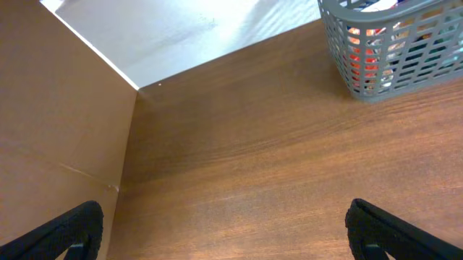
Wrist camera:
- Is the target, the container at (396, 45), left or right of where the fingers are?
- Should be right.
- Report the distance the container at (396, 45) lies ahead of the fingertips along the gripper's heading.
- Roughly 35.0 centimetres.
